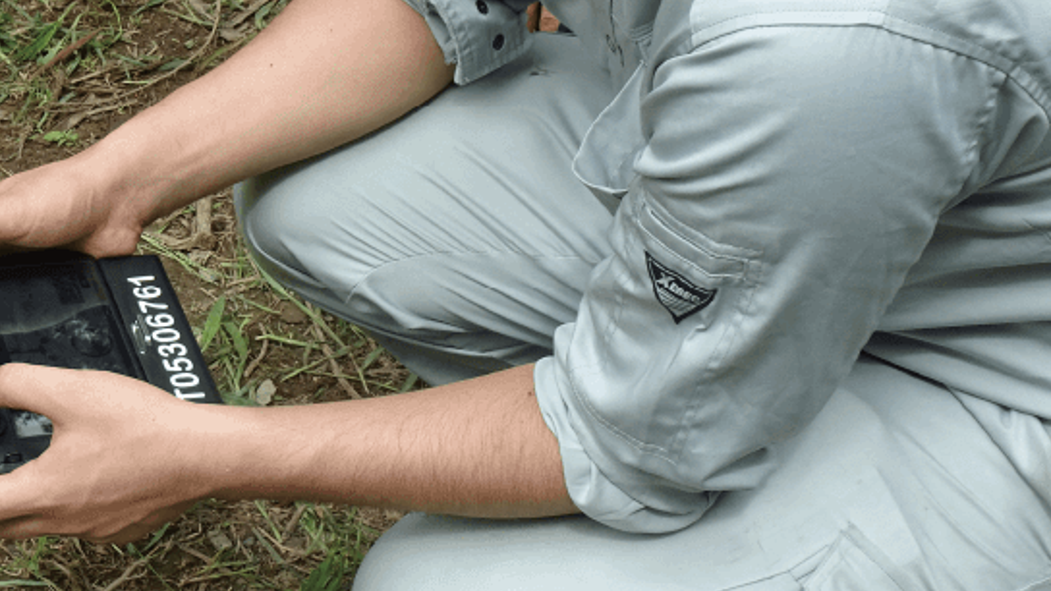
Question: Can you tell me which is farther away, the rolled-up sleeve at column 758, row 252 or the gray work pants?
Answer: the gray work pants

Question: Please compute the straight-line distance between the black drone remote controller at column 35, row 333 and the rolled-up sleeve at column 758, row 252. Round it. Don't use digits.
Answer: forty-five centimetres

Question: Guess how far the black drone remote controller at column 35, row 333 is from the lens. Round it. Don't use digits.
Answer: one hundred thirty-one centimetres

